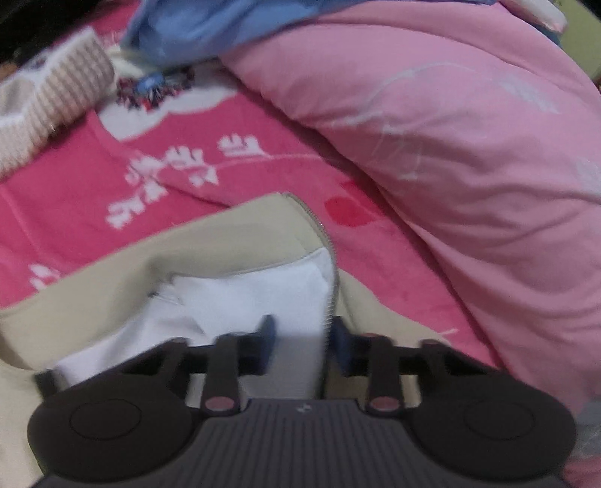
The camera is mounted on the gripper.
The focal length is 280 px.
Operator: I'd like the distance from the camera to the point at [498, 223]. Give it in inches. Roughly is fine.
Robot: 5 inches
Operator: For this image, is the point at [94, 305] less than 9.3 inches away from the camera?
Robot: yep
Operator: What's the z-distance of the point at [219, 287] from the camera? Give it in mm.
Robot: 149 millimetres
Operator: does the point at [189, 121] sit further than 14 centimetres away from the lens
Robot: yep
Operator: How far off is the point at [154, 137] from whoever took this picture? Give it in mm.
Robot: 219 millimetres
